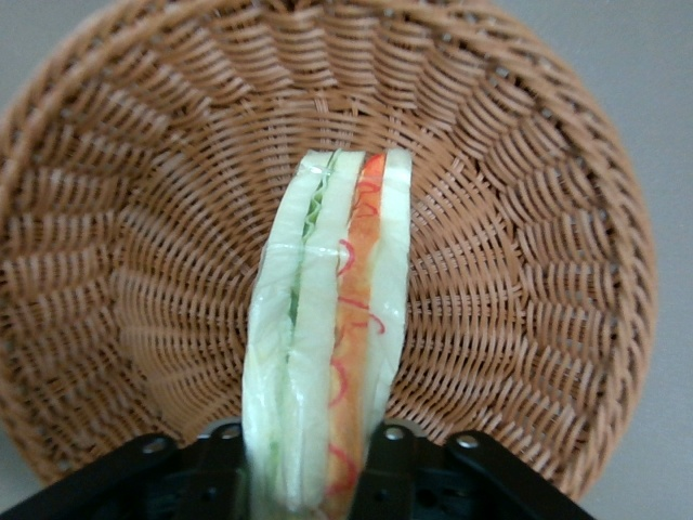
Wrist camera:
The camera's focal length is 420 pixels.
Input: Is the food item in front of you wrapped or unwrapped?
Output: Wrapped in clear plastic
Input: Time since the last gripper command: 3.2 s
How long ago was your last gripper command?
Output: My last gripper command was 3.2 seconds ago.
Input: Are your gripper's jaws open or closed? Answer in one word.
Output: Open
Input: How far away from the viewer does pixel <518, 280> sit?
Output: Pixel <518, 280> sits 0.211m from the camera.
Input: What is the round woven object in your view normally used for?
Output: Holding or carrying things
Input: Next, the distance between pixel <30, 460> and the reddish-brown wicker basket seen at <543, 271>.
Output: The 3D distance between pixel <30, 460> and the reddish-brown wicker basket seen at <543, 271> comes to 0.256m.
